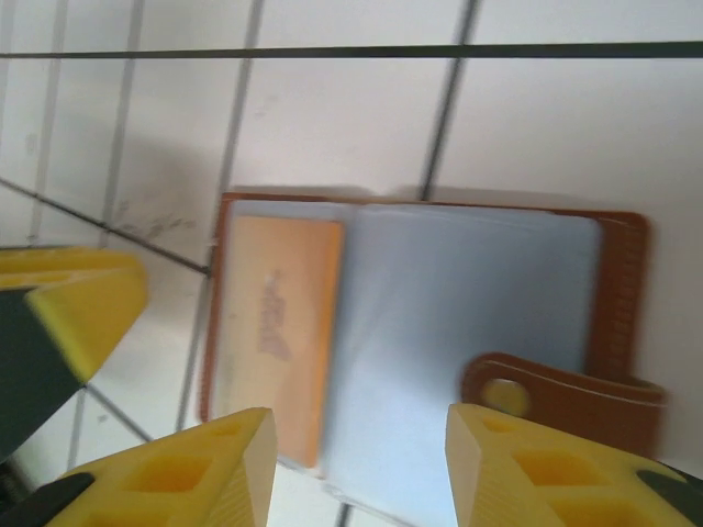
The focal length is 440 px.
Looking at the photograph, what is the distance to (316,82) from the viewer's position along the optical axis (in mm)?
168

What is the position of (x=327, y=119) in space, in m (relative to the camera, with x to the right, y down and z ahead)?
(-0.009, -0.057, 0.164)

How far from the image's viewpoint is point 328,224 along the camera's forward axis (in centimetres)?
14.8

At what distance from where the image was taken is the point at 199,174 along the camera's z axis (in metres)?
0.208

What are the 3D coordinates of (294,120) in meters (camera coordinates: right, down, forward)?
(-0.023, -0.059, 0.174)

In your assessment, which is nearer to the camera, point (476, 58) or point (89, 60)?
point (476, 58)

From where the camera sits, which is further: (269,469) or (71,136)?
(71,136)

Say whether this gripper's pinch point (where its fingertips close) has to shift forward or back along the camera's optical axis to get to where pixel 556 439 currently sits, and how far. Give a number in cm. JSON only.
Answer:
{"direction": "back", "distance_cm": 2.1}

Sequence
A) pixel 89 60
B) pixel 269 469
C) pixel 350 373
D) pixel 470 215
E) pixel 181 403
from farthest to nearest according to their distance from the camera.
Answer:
pixel 89 60 → pixel 181 403 → pixel 350 373 → pixel 470 215 → pixel 269 469

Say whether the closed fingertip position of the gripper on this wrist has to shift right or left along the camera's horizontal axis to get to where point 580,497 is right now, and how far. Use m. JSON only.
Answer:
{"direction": "right", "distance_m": 0.028}

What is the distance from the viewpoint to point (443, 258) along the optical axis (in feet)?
0.413

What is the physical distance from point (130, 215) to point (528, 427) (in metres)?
0.235

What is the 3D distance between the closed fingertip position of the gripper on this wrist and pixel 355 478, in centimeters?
6.2

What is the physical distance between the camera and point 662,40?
4.17 inches

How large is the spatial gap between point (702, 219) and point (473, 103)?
0.067 meters

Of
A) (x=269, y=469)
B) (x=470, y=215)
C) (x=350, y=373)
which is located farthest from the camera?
(x=350, y=373)

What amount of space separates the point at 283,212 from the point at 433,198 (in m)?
0.058

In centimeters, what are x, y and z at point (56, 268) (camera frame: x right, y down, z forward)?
(-11.8, 0.0, 17.3)

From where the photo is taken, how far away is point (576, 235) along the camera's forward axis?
108 millimetres

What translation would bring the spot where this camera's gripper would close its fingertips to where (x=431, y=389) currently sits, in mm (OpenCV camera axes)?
(21, 1, 35)

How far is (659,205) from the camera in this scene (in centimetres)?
10.6

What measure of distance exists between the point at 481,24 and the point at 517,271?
0.254 feet

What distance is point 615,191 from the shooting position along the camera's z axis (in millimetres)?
111

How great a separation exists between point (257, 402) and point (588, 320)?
0.118 metres

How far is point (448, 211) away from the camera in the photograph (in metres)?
0.126

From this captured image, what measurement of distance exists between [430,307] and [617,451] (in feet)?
0.215

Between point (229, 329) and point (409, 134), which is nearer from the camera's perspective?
point (409, 134)
